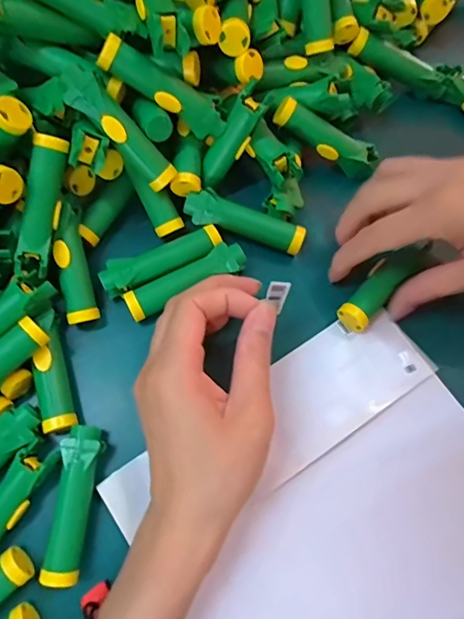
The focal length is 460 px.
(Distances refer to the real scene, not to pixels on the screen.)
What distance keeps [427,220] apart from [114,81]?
19.6cm

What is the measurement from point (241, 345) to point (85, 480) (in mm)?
117

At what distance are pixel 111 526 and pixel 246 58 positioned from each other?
29.1cm

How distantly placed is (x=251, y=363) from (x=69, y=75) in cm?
18.8

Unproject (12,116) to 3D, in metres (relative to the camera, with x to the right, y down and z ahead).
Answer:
(-0.117, -0.103, 0.244)

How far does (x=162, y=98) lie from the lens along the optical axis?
27.2 centimetres

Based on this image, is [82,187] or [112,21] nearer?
[112,21]

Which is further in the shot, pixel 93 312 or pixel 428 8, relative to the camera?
pixel 428 8

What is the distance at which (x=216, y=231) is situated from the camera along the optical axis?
11.78 inches

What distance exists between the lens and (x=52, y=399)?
0.269 meters

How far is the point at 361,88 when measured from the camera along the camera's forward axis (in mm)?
330

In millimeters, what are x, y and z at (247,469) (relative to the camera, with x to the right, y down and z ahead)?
(8, 77, 220)

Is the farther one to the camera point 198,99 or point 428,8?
point 428,8

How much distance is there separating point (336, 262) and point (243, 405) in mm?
119

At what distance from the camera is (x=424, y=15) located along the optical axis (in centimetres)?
34.8

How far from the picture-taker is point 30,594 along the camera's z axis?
0.253m

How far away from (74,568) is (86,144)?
0.236 m

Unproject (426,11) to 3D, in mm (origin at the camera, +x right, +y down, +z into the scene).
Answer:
(147, -225, 346)

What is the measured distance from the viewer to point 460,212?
0.234 m

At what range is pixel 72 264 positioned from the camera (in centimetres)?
28.4

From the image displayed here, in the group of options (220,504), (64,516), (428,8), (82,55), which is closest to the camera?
(220,504)

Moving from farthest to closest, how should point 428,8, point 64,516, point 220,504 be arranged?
point 428,8 → point 64,516 → point 220,504

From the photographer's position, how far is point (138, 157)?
10.88 inches
